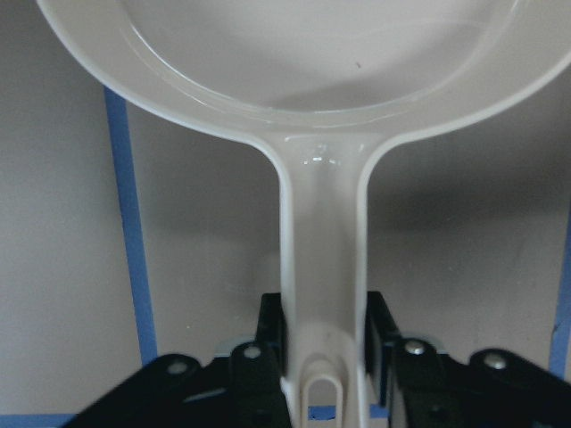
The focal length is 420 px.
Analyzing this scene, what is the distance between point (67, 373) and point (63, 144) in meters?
0.134

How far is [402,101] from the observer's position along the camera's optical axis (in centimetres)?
19.8

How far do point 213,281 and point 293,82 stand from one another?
0.114 meters

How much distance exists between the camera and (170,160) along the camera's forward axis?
0.216m

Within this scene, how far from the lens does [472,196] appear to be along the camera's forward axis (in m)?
0.220

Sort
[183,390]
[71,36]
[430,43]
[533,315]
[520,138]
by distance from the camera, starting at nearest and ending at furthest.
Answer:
[183,390] < [71,36] < [430,43] < [520,138] < [533,315]

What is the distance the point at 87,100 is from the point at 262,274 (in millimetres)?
127

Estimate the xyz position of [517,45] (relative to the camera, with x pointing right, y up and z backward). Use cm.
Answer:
(9.5, 7.0, -17.5)

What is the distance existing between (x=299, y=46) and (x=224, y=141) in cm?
5.9

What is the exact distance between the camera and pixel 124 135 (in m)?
0.213

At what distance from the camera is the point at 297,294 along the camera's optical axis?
14.8 cm

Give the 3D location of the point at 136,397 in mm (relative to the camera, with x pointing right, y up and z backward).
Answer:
(-34, -41, -92)

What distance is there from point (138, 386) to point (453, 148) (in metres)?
0.182

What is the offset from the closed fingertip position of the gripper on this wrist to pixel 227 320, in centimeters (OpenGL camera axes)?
(-4.9, -2.2, -7.7)

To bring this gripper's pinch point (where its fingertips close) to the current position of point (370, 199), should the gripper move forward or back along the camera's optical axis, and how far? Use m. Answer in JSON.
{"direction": "forward", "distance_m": 0.061}

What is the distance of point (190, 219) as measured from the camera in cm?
22.3

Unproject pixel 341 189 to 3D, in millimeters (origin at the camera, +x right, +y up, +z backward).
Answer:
(17, 8, -149)

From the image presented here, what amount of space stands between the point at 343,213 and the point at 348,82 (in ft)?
0.258

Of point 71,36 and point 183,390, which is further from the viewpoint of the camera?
point 71,36

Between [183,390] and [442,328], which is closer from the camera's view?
[183,390]

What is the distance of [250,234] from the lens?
8.84 inches

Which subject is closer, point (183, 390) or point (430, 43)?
point (183, 390)

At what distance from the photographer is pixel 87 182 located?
21.8 cm

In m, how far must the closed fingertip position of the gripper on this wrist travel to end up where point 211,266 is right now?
0.090

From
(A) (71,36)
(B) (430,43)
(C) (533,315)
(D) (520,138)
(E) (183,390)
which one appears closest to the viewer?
(E) (183,390)

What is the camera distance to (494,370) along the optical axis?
99 mm

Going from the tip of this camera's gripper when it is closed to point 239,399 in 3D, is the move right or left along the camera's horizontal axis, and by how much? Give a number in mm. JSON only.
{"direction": "left", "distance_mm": 22}
